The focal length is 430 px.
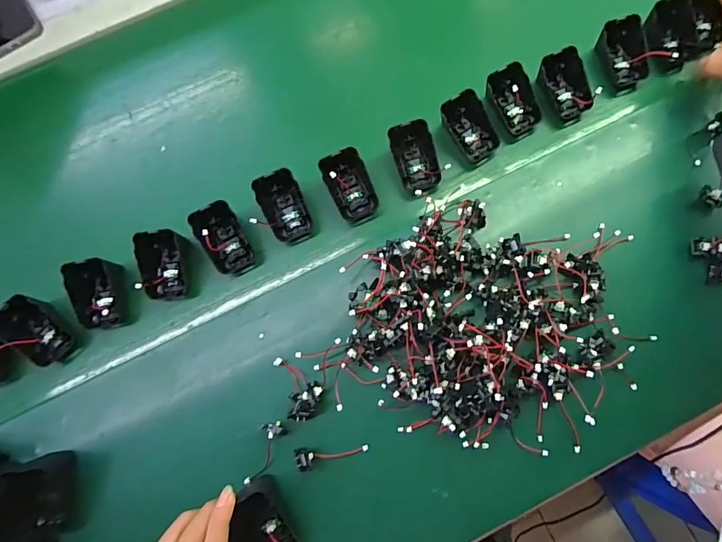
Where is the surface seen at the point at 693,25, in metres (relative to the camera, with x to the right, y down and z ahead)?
(0.370, -0.274, 0.438)

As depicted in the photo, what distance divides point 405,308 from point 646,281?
0.248 meters

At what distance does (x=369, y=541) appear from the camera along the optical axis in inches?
16.20

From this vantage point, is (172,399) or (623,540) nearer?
(172,399)

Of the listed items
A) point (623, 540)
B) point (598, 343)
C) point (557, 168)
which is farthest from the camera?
point (623, 540)

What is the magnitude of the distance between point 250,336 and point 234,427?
0.299 feet

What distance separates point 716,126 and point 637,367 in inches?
10.75

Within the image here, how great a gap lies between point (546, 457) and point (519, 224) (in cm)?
22.8

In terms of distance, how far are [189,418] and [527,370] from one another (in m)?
0.342

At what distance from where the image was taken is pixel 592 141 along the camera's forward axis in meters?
0.446

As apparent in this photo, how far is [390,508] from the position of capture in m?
0.412

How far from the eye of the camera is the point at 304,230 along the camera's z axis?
0.475 metres

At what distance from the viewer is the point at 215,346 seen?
0.464m

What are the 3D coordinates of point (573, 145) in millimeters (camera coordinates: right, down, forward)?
(235, -138, 450)

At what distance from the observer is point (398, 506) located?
1.346 feet

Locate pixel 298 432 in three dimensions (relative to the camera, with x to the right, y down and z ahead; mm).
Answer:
(-58, 157, 430)

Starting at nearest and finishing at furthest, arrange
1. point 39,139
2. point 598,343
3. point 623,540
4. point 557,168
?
point 598,343 → point 557,168 → point 39,139 → point 623,540

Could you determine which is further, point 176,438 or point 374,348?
point 176,438

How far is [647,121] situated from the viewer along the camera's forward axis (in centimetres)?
43.7

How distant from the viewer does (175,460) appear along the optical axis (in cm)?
46.2

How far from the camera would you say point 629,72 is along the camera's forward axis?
1.500 feet

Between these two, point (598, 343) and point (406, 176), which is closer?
point (598, 343)

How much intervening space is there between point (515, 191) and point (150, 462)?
468 millimetres
